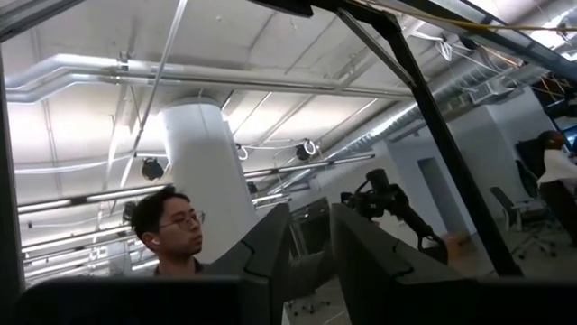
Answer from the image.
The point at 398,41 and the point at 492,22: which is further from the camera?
The point at 492,22.
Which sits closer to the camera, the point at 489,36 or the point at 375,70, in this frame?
The point at 489,36.
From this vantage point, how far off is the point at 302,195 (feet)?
18.6 feet.
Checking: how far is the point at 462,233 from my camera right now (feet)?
16.8 feet.
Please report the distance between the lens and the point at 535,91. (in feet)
15.9 feet.
